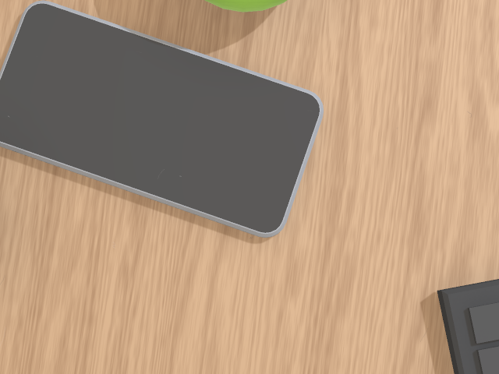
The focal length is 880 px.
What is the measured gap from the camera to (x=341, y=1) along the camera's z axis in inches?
16.70

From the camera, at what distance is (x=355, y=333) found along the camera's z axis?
0.408 metres

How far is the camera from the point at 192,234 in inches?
16.24

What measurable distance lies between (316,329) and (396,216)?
0.213ft

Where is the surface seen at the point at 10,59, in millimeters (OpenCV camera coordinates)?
(-113, -60, 412)

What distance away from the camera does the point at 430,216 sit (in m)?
0.414

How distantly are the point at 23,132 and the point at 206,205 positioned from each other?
0.092 m

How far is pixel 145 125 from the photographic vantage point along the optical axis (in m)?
0.409

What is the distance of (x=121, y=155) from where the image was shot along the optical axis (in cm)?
40.8

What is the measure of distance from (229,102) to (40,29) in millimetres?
96

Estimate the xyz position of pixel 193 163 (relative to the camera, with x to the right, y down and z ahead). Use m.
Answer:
(-0.026, -0.011, 0.408)

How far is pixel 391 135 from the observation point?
41.7 cm

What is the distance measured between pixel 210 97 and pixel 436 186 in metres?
0.114

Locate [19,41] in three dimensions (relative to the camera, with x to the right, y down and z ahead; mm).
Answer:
(-108, -69, 413)

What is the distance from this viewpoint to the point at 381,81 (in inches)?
16.54

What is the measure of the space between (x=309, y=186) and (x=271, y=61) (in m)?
0.063

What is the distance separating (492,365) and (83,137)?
0.213 m

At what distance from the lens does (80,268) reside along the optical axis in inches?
16.17
